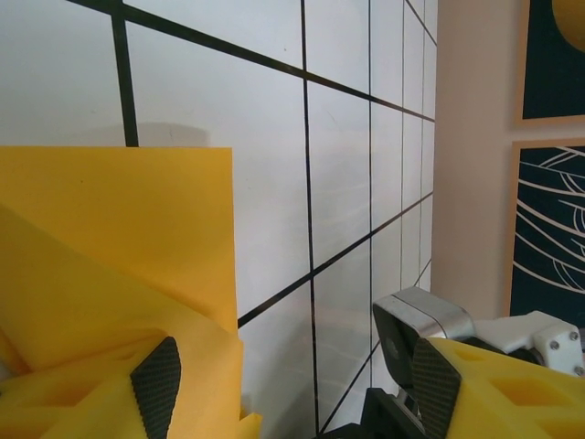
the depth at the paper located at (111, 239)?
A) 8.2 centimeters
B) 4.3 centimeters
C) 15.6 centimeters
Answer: A
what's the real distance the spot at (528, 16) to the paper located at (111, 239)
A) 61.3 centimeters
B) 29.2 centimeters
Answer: A
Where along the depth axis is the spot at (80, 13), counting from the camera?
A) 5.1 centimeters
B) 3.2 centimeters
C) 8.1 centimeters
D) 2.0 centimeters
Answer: C
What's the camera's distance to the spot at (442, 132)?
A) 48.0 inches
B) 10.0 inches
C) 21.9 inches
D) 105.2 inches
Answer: C
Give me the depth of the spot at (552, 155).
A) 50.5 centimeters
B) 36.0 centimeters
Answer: A
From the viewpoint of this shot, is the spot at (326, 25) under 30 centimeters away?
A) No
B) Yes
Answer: B
